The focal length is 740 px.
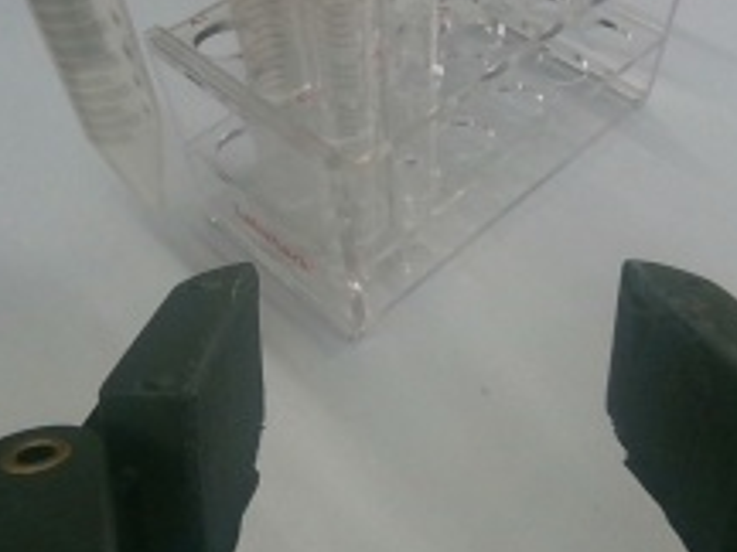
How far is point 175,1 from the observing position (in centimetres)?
34.9

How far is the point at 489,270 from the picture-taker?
24.2 centimetres

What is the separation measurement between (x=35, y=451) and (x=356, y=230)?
127 mm

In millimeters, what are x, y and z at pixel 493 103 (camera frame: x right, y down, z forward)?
(40, -54, 239)

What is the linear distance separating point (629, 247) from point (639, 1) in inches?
5.45

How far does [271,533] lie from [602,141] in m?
0.183

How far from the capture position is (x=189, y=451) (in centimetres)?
7.6

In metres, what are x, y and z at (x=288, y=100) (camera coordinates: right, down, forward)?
(-0.020, -0.045, 0.194)

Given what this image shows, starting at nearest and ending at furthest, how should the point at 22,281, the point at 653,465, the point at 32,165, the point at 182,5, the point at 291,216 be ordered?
1. the point at 653,465
2. the point at 291,216
3. the point at 22,281
4. the point at 32,165
5. the point at 182,5

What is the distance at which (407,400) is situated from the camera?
8.45 inches

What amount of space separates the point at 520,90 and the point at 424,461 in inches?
4.93

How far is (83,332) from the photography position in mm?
237

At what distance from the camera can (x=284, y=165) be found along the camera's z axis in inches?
7.53

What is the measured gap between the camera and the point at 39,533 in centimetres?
6.2

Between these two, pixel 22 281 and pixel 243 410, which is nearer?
pixel 243 410

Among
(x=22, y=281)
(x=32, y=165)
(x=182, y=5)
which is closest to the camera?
(x=22, y=281)

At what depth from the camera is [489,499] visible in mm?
195

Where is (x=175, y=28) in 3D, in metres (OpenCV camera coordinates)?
(-0.054, -0.069, 0.214)

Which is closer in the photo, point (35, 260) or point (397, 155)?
point (397, 155)

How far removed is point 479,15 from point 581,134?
0.260 ft

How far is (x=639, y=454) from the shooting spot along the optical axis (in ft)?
0.318

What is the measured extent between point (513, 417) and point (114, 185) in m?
0.168
